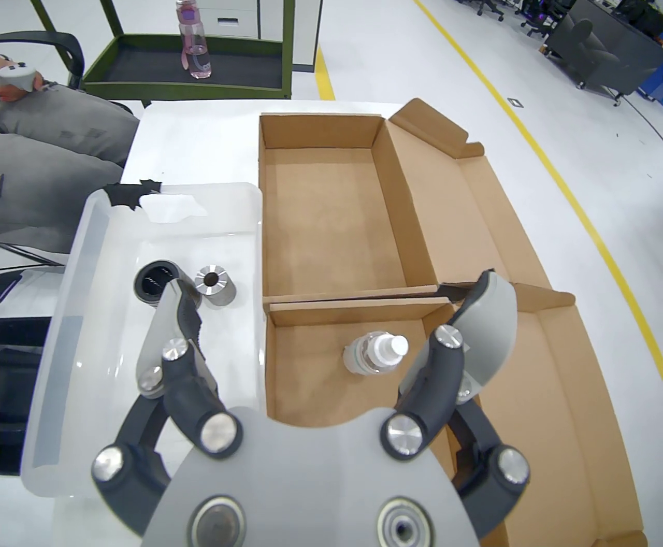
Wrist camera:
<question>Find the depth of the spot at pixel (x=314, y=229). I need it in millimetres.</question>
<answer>About 392mm</answer>
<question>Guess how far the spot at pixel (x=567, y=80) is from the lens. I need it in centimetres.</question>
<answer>About 231.6cm</answer>
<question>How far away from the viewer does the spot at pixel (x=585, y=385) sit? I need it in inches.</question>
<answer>About 12.5in</answer>
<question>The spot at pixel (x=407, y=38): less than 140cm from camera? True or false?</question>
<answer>False</answer>
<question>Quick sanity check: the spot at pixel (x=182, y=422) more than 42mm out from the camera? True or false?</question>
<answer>True</answer>
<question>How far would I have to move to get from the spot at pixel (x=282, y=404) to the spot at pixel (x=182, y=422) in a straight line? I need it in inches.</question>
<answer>About 10.0in</answer>
